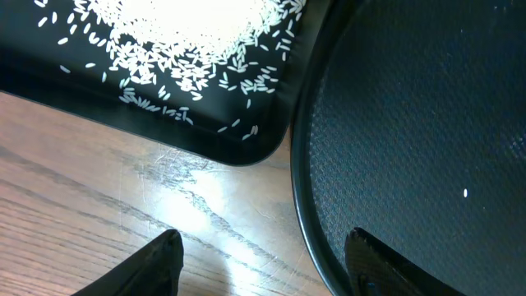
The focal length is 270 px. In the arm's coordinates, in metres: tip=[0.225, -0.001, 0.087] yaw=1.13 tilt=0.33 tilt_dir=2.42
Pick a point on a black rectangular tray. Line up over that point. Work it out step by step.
Black rectangular tray: at (239, 154)
Going straight down, the gripper lands at: (249, 175)
Offset right in the image: about -0.008 m
Offset up in the image: about 0.019 m
Image right, in the arm's axes = (cos(yaw), sin(yaw)) = (cos(1.13), sin(1.13)) = (0.427, 0.904)
Image up, in the arm's axes = (-sin(yaw), cos(yaw)) = (-0.904, 0.427)
Move = offset right * image right + offset up * image up = -0.008 * (0.427, 0.904) + 0.019 * (-0.904, 0.427) = (-0.021, 0.001) m
Goal = tip + move = (0.225, -0.001) + (-0.021, 0.001) = (0.204, 0.000) m
Distance to move = sqrt((-0.021)^2 + 0.001^2) = 0.021 m
Lined up before the move (within 0.02 m)? 0.021 >= 0.02, so no
